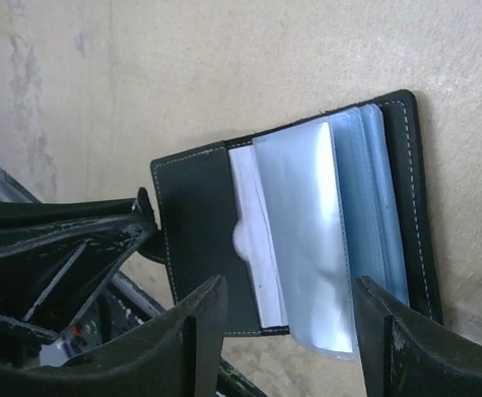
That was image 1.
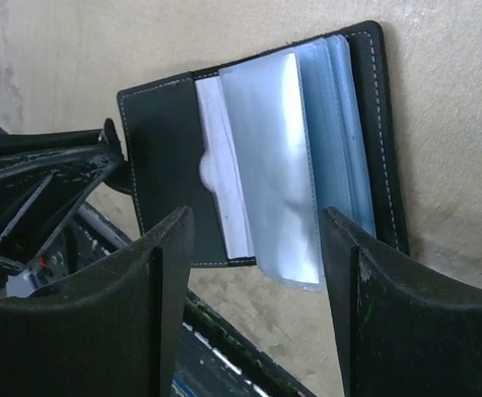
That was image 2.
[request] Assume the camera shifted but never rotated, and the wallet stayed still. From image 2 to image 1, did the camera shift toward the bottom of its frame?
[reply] no
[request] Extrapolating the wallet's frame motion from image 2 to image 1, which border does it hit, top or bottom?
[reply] bottom
